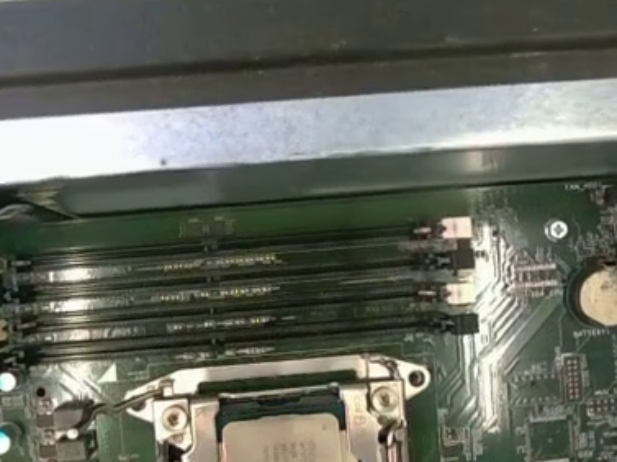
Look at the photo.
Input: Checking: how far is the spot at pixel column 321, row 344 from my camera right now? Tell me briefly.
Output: Somewhere near 8.5 inches.
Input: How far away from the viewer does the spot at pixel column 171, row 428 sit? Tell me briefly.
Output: Looks like 8.1 inches.
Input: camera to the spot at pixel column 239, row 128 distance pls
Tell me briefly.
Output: Looks like 2.7 inches.
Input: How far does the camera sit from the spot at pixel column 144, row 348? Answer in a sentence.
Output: It's about 8.3 inches away.
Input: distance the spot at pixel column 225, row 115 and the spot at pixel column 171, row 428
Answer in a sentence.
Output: They're about 6.3 inches apart.
